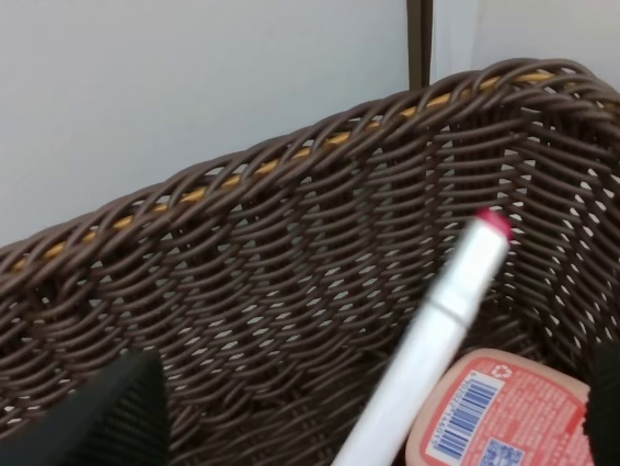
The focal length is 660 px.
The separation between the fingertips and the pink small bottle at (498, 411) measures 8.9 centimeters.
